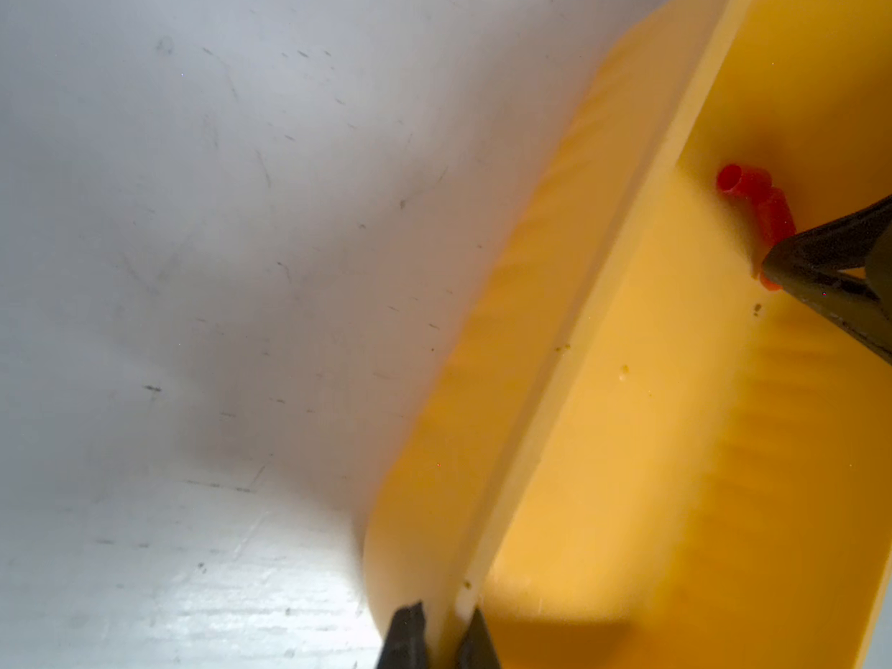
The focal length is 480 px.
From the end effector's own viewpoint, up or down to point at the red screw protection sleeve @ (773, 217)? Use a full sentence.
To point straight at the red screw protection sleeve @ (773, 217), the robot's hand shifts in its camera picture up.
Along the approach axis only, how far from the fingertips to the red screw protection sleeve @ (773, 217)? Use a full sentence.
The fingertips would come level with the red screw protection sleeve @ (773, 217) after a forward move of 140 mm.
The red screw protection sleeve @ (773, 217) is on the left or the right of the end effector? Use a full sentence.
From the hand's current position, the red screw protection sleeve @ (773, 217) is to the right.
